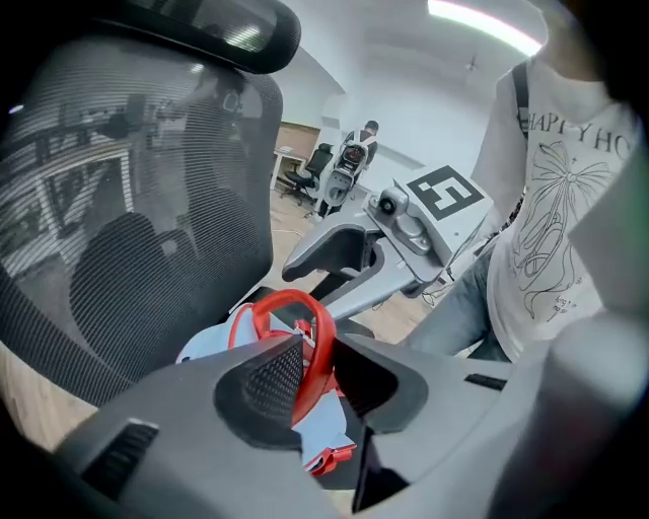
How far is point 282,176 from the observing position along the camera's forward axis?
2742 mm

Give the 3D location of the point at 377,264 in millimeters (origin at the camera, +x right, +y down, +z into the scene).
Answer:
(49, 4, 130)

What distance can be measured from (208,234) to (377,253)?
24.0 cm

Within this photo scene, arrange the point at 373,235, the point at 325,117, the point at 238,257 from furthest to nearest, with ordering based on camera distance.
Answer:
the point at 325,117 > the point at 238,257 > the point at 373,235

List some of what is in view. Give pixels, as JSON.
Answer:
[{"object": "red handle", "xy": [316, 349]}, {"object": "bag", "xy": [214, 347]}]

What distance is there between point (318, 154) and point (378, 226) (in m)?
2.94

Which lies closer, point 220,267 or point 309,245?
point 309,245

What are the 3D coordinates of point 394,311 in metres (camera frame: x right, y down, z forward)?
(0.851, 0.611, 1.645)

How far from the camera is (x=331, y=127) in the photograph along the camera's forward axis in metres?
2.26

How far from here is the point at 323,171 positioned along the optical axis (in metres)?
2.41

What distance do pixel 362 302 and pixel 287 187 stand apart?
10.581 feet

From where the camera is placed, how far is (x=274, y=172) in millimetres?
2589

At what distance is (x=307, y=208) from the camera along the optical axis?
2.50 metres

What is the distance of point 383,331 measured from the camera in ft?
4.69

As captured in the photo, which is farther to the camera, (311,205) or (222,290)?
(311,205)

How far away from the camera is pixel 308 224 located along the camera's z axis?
7.107 feet

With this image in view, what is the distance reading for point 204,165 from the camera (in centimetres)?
16.3

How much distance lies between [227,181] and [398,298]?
2.05m
